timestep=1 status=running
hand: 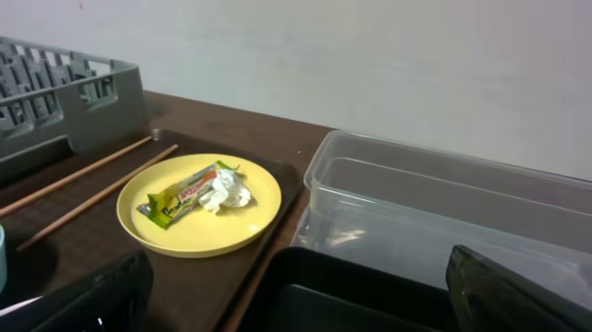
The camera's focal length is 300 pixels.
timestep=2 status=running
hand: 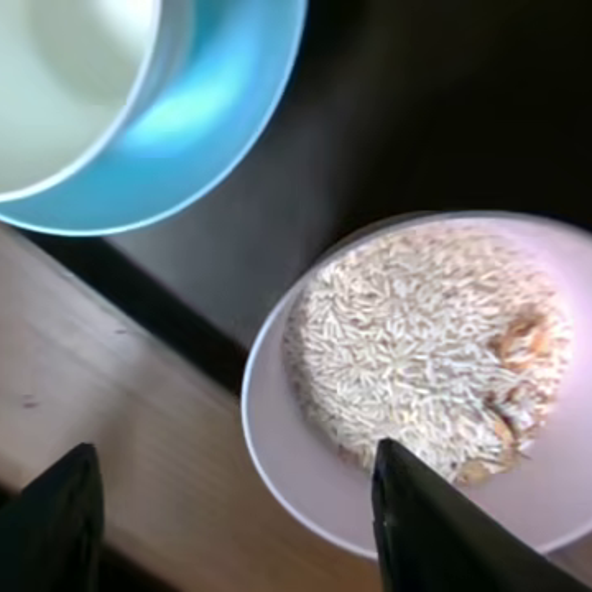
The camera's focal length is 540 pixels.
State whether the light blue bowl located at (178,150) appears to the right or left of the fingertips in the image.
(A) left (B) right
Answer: A
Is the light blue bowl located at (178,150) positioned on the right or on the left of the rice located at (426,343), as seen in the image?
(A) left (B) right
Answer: A
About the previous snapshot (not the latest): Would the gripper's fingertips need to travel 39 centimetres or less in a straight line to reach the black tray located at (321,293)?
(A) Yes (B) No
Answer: A
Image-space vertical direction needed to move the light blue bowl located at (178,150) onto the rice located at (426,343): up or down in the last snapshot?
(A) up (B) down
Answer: B
